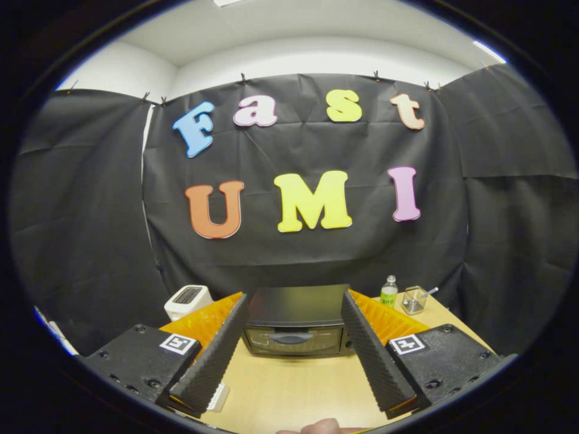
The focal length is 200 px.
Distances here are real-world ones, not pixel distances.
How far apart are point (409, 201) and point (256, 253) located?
32.50 inches

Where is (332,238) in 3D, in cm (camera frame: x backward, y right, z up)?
(-90.4, 20.1, -11.4)

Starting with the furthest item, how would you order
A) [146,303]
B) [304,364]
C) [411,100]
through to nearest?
[411,100] → [146,303] → [304,364]

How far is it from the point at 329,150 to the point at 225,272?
86.9cm

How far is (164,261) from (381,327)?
1.151 metres

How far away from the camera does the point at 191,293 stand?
61.6 cm

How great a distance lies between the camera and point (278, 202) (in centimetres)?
93.5

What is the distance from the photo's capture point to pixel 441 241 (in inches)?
33.61

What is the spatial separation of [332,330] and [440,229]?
90.6 cm

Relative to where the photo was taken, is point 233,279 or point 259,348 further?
point 233,279

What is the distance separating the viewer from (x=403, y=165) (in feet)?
2.934

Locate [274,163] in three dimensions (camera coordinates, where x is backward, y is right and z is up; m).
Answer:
(-0.942, -0.077, 0.302)

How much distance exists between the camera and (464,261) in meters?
0.823

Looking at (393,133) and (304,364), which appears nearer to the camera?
(304,364)

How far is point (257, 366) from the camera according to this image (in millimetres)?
408

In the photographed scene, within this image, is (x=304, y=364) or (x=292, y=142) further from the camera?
(x=292, y=142)

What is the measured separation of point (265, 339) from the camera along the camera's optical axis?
1.341 ft

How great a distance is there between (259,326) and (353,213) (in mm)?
714

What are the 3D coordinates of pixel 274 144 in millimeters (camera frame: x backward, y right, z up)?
(-941, -77, 423)

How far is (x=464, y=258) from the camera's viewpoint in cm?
82.4

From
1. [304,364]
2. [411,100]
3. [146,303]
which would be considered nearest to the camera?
[304,364]

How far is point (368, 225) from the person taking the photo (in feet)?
2.927

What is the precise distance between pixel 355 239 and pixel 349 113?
2.609ft
